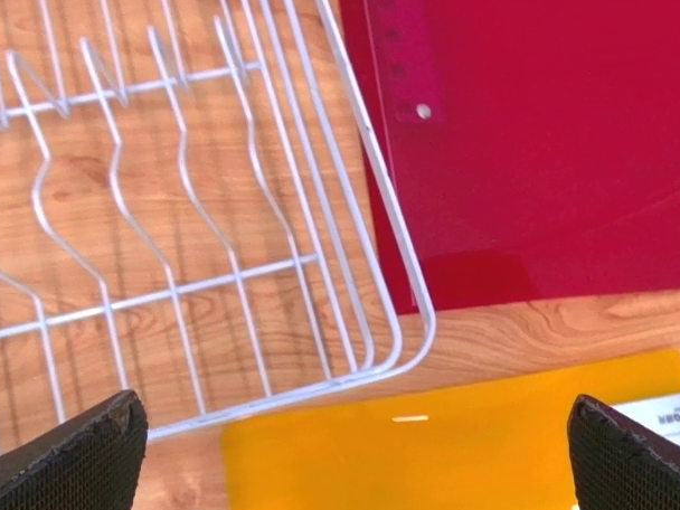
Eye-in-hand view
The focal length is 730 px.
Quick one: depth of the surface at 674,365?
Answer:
36.4 cm.
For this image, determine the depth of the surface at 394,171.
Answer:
40.0 cm.
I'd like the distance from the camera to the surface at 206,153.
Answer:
39.8 cm.
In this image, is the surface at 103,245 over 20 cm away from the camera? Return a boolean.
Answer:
True
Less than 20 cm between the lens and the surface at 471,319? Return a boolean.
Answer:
False
